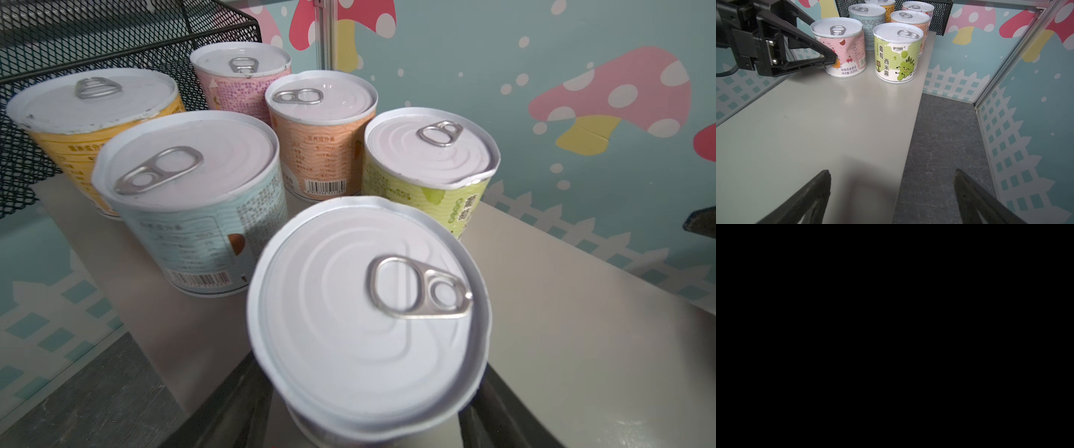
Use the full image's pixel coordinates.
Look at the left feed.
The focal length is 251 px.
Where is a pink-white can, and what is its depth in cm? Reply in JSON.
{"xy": [368, 310], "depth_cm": 7.5}
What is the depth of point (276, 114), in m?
0.15
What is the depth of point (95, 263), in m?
0.14
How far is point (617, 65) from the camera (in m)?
0.37
